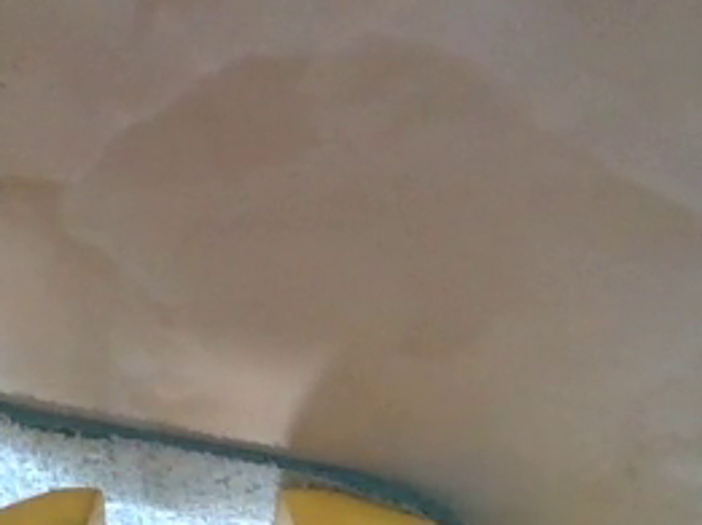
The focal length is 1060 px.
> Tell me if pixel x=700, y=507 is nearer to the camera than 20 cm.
yes
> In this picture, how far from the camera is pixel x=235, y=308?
8.5 cm
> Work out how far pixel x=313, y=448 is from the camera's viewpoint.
9.2 cm
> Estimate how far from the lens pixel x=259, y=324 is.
8.6 cm
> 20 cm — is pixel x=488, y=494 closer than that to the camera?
yes
